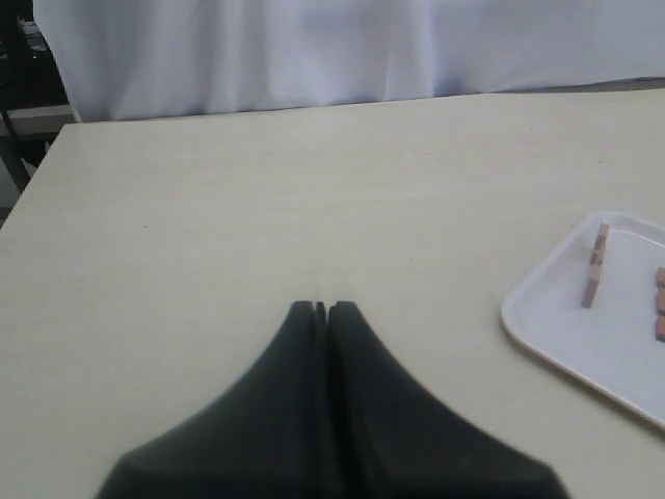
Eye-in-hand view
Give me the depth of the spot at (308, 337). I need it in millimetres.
96 millimetres
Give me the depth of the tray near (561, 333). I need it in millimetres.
343 millimetres
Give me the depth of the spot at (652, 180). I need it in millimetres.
496 millimetres
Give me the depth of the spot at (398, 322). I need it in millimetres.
354 millimetres
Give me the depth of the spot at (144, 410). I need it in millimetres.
304 millimetres
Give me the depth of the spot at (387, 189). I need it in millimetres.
496 millimetres
